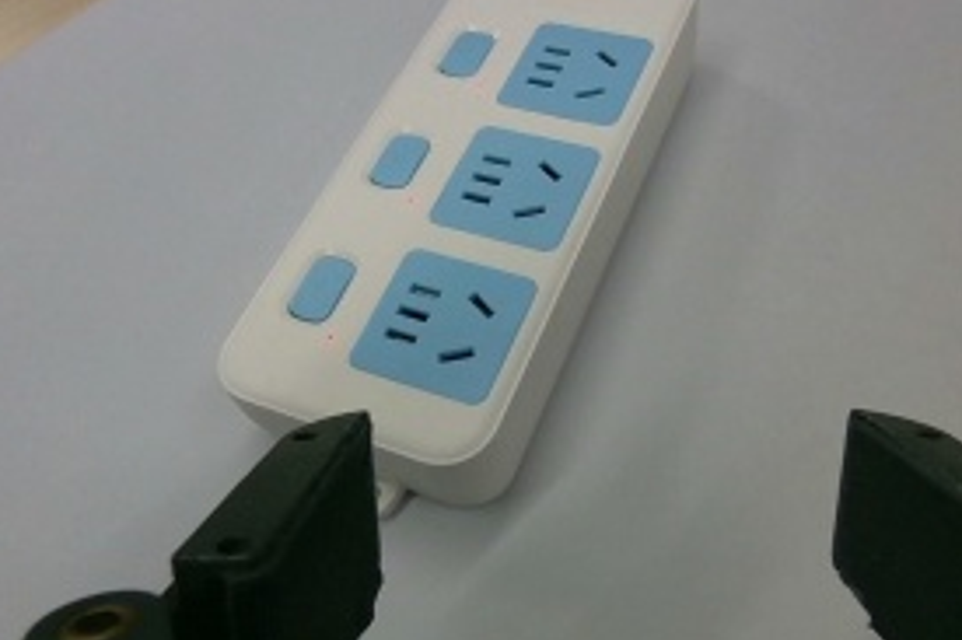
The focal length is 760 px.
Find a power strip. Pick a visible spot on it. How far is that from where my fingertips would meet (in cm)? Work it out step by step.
Where the fingertips would meet: at (614, 460), depth ≈ 11.4 cm
Power strip: at (484, 236), depth ≈ 18.2 cm
Ahead = object depth − fingertip depth = 18.2 − 11.4 = 6.8 cm
Right of the fingertips ≈ -2.5 cm
Down from the fingertips ≈ -4.9 cm
Distance = √(ahead² + right² + down²) = √(6.8² + (-2.5)² + (-4.9)²) = 8.7 cm
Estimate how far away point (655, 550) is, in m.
0.176
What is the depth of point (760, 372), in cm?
19.4
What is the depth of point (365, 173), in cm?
19.7
